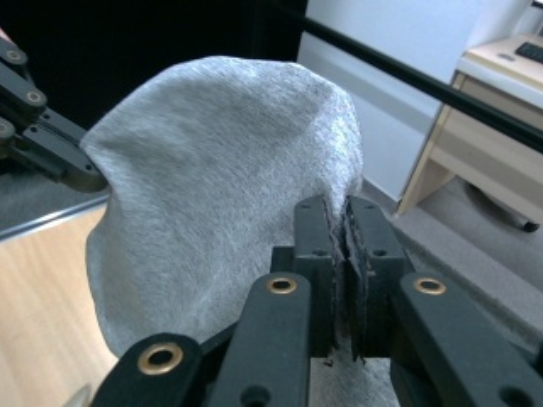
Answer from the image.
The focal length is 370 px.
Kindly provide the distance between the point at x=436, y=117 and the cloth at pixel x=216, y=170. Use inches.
Around 52.2in

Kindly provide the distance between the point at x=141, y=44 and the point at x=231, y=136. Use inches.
Around 54.9in

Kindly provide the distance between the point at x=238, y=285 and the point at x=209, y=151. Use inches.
Around 2.4in

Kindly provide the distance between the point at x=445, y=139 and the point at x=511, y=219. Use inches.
Around 26.8in

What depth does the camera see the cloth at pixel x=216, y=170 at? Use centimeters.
Around 17.0cm

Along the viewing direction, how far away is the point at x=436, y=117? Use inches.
Around 51.1in

